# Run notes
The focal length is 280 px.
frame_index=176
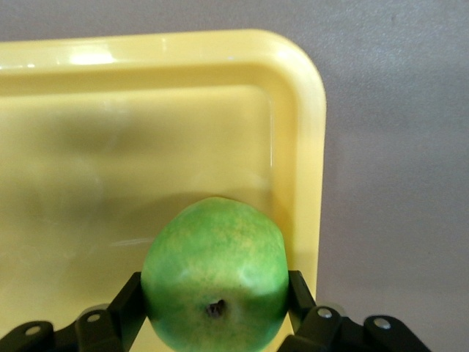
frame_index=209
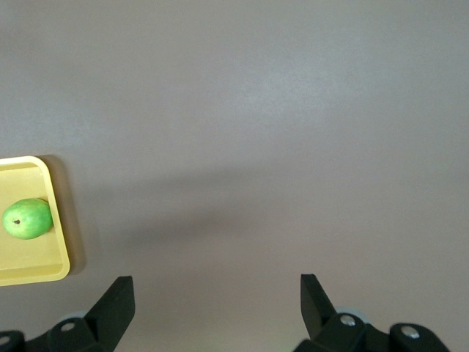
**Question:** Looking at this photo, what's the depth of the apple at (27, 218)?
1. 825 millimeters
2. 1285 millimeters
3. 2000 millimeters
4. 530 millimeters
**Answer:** 4

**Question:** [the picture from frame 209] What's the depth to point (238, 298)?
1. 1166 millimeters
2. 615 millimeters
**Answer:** 2

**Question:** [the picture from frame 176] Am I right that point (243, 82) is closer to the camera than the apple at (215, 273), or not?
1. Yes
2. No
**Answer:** 2

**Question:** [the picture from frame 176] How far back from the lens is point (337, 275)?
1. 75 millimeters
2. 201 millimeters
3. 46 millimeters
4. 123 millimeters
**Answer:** 2

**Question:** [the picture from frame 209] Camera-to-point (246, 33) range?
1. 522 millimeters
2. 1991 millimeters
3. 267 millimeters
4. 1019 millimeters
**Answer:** 1

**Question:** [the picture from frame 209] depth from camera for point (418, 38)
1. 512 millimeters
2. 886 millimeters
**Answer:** 1

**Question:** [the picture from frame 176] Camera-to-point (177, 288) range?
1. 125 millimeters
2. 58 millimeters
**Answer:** 1

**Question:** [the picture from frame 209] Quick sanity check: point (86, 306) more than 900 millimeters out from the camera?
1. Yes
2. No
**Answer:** 2

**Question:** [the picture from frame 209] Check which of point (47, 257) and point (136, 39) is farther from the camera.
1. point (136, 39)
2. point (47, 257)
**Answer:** 2

